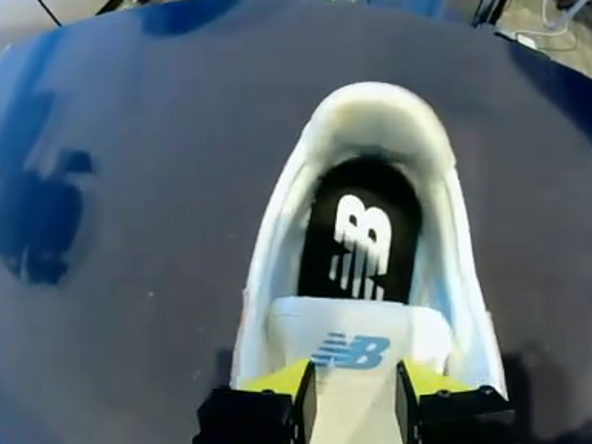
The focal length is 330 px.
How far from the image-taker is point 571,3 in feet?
3.70

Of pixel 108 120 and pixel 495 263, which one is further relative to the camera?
pixel 108 120

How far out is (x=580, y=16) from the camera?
111.6 centimetres

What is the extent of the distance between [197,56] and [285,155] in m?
0.15

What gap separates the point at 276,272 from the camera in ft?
0.43

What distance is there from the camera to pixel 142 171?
25.1cm

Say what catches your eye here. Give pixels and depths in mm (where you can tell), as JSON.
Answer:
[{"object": "black insole", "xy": [355, 238], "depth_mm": 163}, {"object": "shoe", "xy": [369, 114], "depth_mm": 102}, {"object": "white tongue", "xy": [352, 352]}]

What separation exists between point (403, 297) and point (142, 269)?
18.8 cm

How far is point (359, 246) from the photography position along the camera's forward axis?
162mm

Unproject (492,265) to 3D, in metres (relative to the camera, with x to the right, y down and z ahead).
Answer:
(0.130, 0.028, 0.187)

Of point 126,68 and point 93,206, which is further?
point 126,68

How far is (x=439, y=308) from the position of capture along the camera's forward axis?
12.1cm

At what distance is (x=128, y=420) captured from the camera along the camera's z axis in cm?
20.0

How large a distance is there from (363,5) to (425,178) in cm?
24.8

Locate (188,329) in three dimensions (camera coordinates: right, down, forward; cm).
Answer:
(-7.7, 7.3, 21.0)

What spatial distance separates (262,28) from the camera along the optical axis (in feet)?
0.90

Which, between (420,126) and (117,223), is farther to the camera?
(117,223)

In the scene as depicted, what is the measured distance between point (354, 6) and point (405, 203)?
23.1cm
